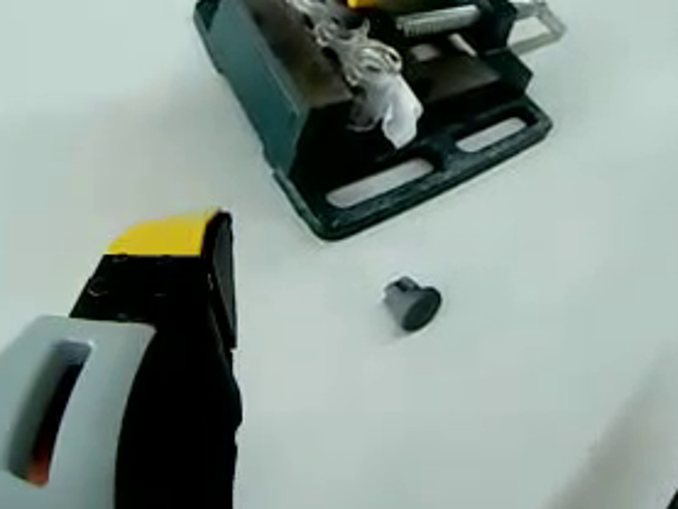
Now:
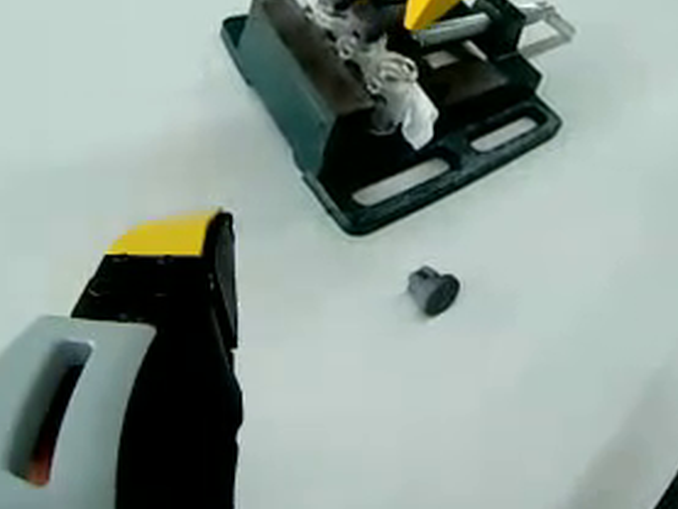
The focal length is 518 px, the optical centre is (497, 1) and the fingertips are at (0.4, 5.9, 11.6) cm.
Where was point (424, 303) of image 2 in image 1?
[402, 317]
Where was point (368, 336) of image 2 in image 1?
[346, 348]
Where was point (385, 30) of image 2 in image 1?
[367, 17]
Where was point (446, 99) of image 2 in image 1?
[430, 94]
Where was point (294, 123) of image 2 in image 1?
[266, 115]
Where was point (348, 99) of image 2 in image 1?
[324, 90]
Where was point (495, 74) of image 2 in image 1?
[484, 71]
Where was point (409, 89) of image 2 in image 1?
[392, 81]
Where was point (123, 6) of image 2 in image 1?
out of view
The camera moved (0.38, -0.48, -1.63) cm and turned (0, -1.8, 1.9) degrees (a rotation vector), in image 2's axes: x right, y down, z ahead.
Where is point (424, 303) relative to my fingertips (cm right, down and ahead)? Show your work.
In image 1: (402, 317)
Lens distortion: too large to triangulate
Depth by eye ≈ 16.5 cm
Right of the camera ≈ -2.7 cm
Down from the camera ≈ 11.1 cm
From the fingertips = (right, down, depth) − fingertips = (-2.7, 11.1, 16.5) − (0.4, 5.9, 11.6) = (-3.1, 5.2, 4.9) cm
Between the fingers? no
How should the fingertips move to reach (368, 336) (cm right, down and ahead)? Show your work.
In image 1: (346, 348)
Lens distortion: too large to triangulate
Depth by eye ≈ 15.1 cm
Right of the camera ≈ -4.6 cm
Down from the camera ≈ 11.9 cm
From the fingertips = (right, down, depth) − fingertips = (-4.6, 11.9, 15.1) − (0.4, 5.9, 11.6) = (-5.0, 6.0, 3.5) cm
Between the fingers? no
